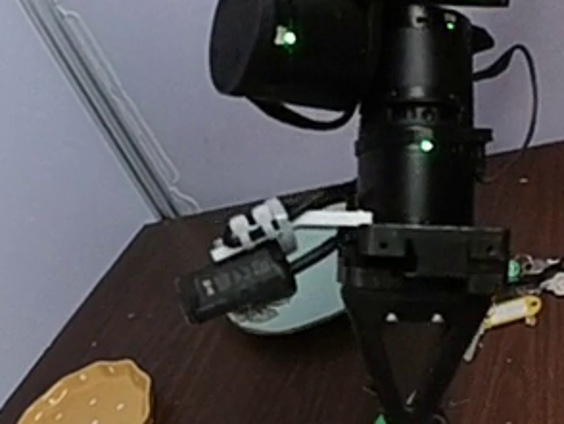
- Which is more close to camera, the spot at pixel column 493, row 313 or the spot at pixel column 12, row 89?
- The spot at pixel column 493, row 313.
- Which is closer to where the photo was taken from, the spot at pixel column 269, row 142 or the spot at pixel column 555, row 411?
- The spot at pixel column 555, row 411.
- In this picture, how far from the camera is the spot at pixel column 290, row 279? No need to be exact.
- 29 centimetres.
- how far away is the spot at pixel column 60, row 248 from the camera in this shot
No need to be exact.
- 87 centimetres.
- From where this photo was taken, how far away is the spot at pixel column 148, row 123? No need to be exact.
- 97 centimetres.
